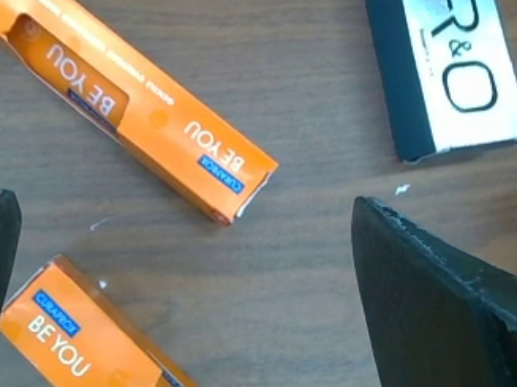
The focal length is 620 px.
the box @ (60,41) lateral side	Left
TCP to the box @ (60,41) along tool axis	119mm
